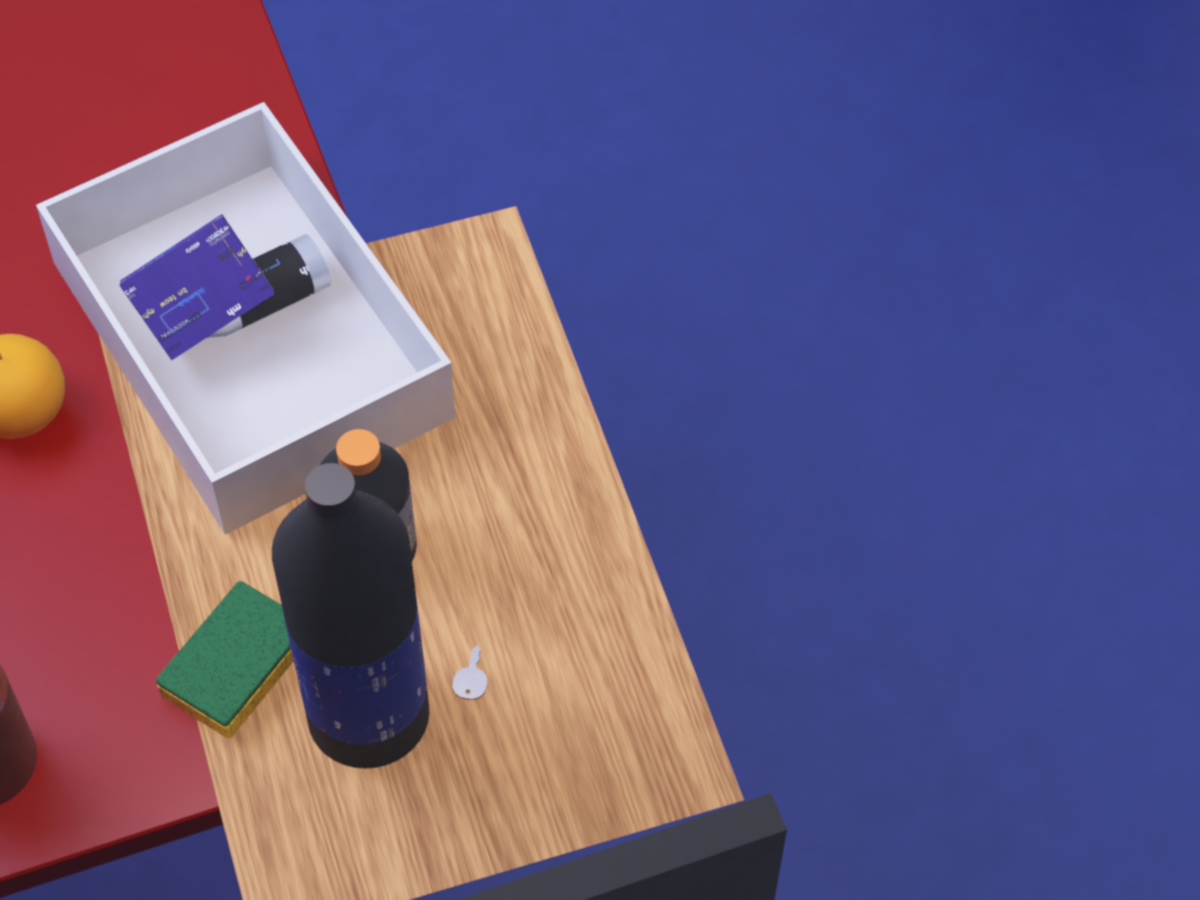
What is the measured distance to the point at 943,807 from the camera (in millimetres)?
2589

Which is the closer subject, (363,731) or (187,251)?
(363,731)

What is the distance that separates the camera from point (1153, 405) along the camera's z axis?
2.88 m

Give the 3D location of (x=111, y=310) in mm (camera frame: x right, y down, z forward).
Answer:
(-389, -111, 1887)

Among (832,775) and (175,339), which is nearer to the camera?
(175,339)

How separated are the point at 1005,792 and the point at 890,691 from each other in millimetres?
170

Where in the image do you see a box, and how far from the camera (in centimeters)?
(196,287), 180.4 centimeters

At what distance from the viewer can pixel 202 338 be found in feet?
5.94

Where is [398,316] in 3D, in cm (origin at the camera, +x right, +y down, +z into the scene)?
(-15.5, -10.3, 182.8)

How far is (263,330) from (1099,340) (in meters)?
1.37

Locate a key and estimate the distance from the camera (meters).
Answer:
(470, 679), 1.712 meters

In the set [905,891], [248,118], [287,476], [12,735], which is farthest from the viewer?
[905,891]

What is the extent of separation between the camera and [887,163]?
3.08m

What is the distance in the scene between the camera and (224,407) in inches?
72.36

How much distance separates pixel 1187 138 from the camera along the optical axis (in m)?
3.10

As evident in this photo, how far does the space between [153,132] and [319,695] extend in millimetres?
614

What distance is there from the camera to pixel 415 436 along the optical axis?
5.990ft

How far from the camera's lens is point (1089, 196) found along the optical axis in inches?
120.09

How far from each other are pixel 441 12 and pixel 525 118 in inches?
8.67
